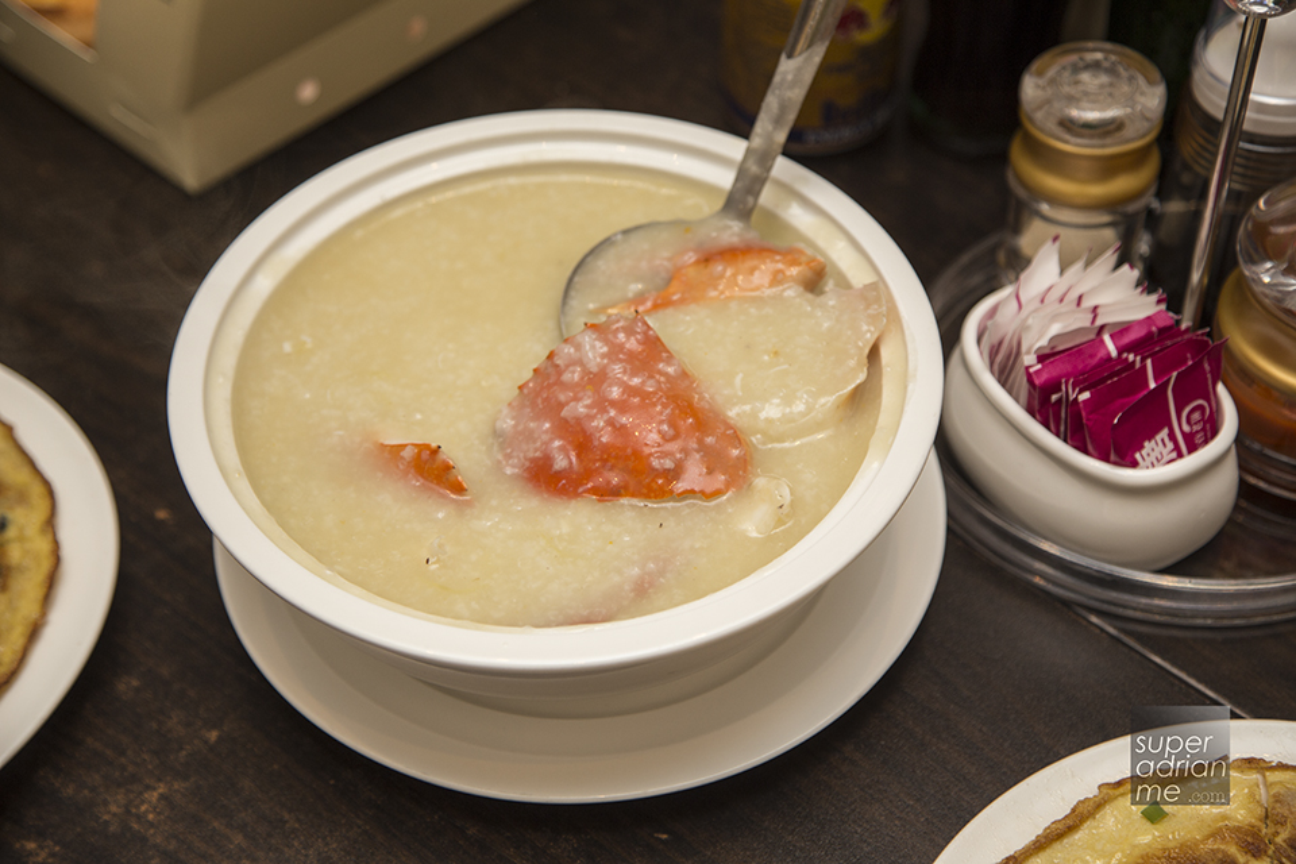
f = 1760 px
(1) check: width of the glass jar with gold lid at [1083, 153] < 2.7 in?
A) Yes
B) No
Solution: A
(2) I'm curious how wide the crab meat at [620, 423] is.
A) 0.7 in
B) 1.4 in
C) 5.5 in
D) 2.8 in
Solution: D
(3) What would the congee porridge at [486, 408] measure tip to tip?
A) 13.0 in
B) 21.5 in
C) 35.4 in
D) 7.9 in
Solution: D
